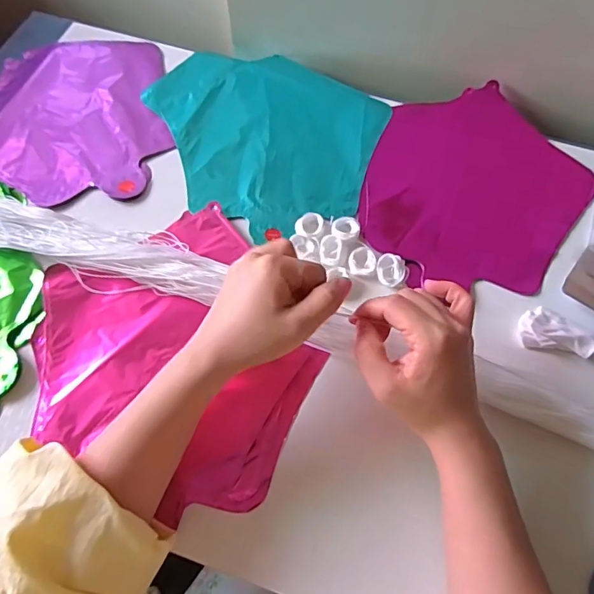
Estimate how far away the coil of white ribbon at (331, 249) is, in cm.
43.2
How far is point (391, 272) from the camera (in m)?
0.420
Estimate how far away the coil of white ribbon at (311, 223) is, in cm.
44.6
